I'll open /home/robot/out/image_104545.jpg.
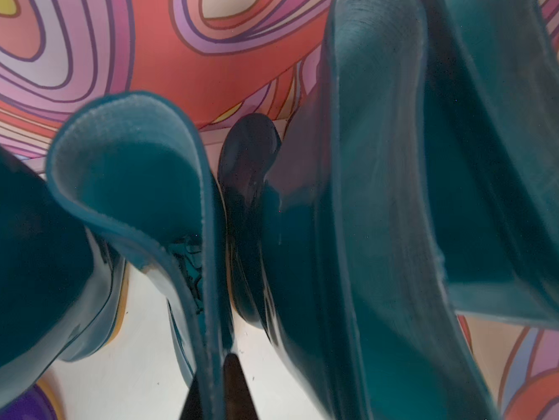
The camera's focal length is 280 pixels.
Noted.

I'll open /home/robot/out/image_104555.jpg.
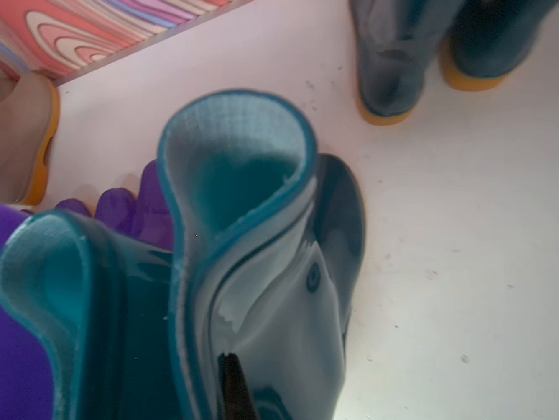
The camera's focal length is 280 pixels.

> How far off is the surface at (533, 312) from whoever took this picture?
approximately 297 mm
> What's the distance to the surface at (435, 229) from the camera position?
approximately 320 mm
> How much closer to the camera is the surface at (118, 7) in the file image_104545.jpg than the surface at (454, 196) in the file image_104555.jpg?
95 mm
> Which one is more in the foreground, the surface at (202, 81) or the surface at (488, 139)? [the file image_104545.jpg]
the surface at (488, 139)
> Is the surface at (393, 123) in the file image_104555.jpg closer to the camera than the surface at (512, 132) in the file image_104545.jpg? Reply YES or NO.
NO
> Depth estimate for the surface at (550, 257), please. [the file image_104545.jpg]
approximately 130 mm
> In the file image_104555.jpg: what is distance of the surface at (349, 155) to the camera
approximately 348 mm
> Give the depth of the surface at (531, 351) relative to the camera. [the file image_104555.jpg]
approximately 292 mm
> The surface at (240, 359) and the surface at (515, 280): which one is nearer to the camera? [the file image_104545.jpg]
the surface at (515, 280)
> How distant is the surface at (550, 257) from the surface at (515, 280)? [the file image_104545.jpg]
approximately 14 mm
